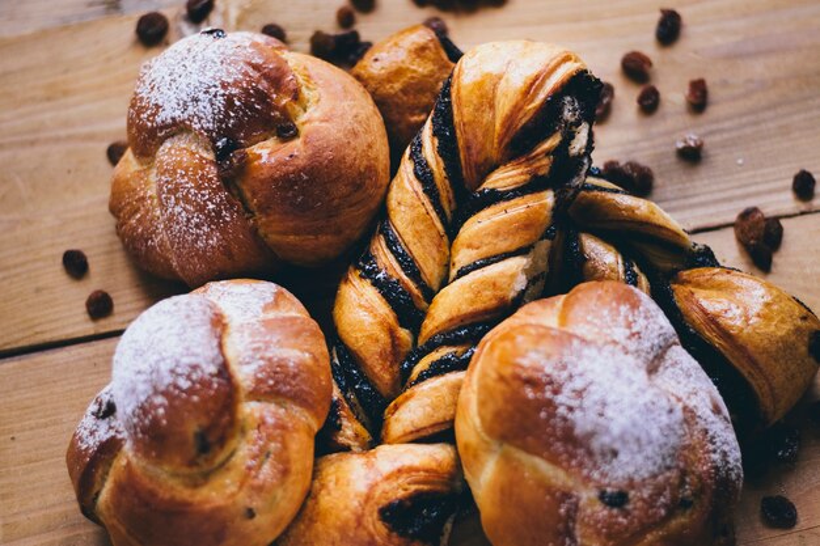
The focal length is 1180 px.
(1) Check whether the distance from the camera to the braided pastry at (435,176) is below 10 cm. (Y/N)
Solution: N
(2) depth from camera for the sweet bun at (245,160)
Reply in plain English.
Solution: 35.2 cm.
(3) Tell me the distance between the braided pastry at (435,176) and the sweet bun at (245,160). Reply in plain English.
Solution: approx 5.7 cm
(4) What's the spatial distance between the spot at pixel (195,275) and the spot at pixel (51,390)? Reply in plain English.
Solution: It's about 6.8 cm.
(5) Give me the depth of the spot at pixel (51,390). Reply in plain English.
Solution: The depth is 38.8 cm.
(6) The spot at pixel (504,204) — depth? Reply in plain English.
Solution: The depth is 34.5 cm.
